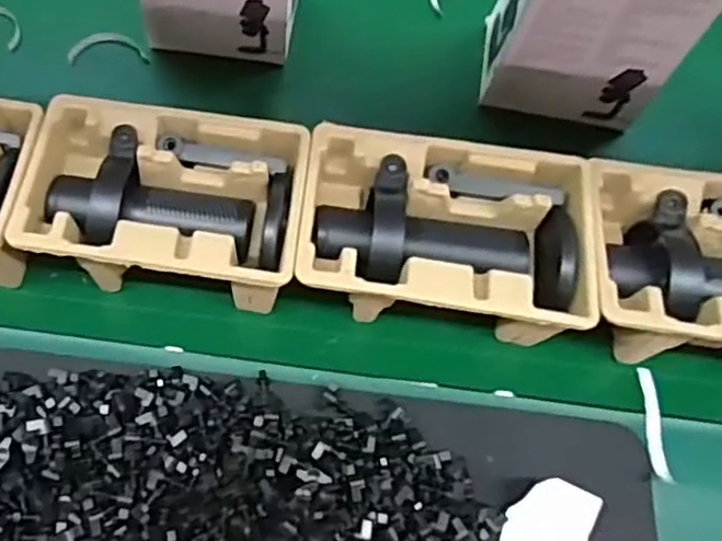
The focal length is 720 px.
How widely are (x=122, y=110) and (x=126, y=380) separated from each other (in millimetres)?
228

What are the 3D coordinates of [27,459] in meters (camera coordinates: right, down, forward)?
(-0.247, 0.140, 0.514)

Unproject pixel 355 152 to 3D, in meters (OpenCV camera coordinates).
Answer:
(-0.008, -0.100, 0.603)

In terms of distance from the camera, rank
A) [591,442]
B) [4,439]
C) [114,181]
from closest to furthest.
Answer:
[4,439], [114,181], [591,442]

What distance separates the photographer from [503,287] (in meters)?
0.572

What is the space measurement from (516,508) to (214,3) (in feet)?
1.689

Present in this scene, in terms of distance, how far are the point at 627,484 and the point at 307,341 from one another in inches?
10.82

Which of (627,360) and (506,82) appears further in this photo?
(506,82)

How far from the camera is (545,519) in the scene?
1.943 ft

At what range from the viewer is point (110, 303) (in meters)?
0.636

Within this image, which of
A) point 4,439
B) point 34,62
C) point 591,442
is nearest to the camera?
point 4,439

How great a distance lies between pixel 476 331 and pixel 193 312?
25.4 cm

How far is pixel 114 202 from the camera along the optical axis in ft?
1.821

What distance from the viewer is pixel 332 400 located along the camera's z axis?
60.5cm

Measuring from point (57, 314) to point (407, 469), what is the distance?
333 mm

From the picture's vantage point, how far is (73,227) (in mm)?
548

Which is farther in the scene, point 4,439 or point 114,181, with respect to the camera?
point 114,181

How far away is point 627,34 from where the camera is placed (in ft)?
2.160

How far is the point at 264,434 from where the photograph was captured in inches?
22.58

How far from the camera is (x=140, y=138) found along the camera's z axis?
0.587m

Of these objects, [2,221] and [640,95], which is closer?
[2,221]

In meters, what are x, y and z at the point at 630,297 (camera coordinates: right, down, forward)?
(0.200, 0.017, 0.601)

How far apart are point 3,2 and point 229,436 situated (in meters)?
0.543
